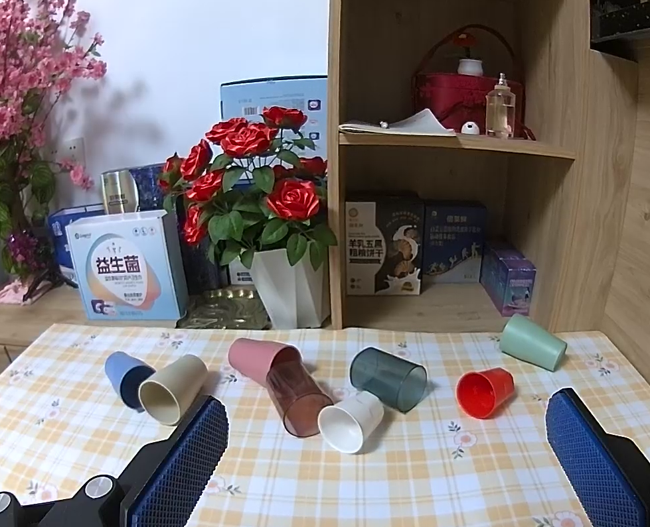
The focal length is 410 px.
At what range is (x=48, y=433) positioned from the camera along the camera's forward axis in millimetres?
494

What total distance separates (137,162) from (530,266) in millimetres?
1065

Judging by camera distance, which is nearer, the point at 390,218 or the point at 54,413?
the point at 54,413

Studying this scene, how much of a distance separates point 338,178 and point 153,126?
676 millimetres

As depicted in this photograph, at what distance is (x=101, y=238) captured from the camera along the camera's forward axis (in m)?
0.839

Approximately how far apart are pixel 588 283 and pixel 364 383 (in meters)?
0.497

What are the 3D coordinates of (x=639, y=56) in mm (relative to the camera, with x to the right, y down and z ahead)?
(556, -403, 518)

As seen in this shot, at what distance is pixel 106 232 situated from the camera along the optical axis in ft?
2.732

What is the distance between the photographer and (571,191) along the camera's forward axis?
2.097 ft

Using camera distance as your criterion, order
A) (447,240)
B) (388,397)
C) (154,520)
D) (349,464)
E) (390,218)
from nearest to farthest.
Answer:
(154,520) < (349,464) < (388,397) < (390,218) < (447,240)

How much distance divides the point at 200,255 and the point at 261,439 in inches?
22.95

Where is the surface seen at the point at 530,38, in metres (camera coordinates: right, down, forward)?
(0.437, -0.520, 0.738)

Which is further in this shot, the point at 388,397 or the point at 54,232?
the point at 54,232

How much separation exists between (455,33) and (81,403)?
1031 mm

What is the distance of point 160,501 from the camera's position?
0.073 m

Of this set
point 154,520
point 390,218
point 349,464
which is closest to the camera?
point 154,520

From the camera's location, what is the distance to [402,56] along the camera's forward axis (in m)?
0.881

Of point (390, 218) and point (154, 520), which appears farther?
point (390, 218)

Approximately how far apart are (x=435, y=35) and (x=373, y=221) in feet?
1.591

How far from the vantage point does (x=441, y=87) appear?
0.795m

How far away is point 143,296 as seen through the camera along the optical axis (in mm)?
881

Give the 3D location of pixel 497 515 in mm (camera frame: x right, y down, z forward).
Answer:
(181, 275, 357)

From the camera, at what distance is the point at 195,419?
3.80 inches
